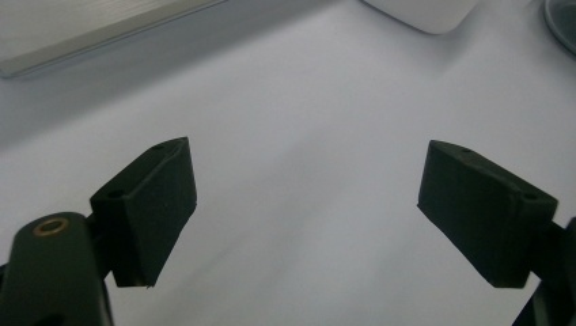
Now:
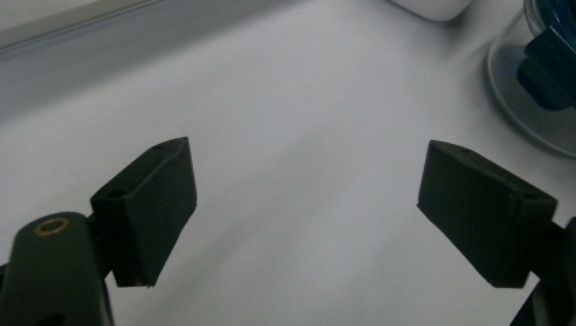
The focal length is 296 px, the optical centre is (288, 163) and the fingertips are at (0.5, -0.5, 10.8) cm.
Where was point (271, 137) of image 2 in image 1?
[273, 143]
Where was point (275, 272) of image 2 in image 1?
[278, 276]
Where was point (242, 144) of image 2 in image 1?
[245, 149]
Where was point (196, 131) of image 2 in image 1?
[200, 135]
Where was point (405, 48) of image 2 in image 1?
[404, 60]
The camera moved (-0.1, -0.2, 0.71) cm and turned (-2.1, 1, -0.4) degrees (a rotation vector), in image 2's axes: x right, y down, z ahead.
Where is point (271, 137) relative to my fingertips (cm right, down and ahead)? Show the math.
Same point in image 1: (273, 143)
Lens distortion: small
Without the rotation = (273, 143) rotated by (2.1, -1, 0.4) degrees = (268, 132)
Shift in y = 132 − 137 = -5 px, too small to triangulate
Depth by eye ≈ 18.1 cm
Right of the camera = (x − centre x) × depth / focal length = (271 − 288) × 18.1 / 296 = -1.0 cm
Down from the camera = (y − centre y) × depth / focal length = (137 − 163) × 18.1 / 296 = -1.6 cm
Offset = (right, down, depth) − fingertips = (-1.0, -1.6, 18.1) − (0.5, -0.5, 10.8) = (-1.5, -1.1, 7.3) cm
Would closing now pinch that exact spot? no
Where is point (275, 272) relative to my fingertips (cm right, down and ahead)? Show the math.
Same point in image 1: (278, 276)
Lens distortion: small
Without the rotation = (278, 276) rotated by (2.1, -1, 0.4) degrees = (272, 264)
Shift in y = 264 − 272 = -8 px, too small to triangulate
Depth by eye ≈ 14.8 cm
Right of the camera = (x − centre x) × depth / focal length = (275 − 288) × 14.8 / 296 = -0.7 cm
Down from the camera = (y − centre y) × depth / focal length = (272 − 163) × 14.8 / 296 = 5.5 cm
Offset = (right, down, depth) − fingertips = (-0.7, 5.5, 14.8) − (0.5, -0.5, 10.8) = (-1.2, 6.0, 4.0) cm
Would closing now pinch that exact spot? no
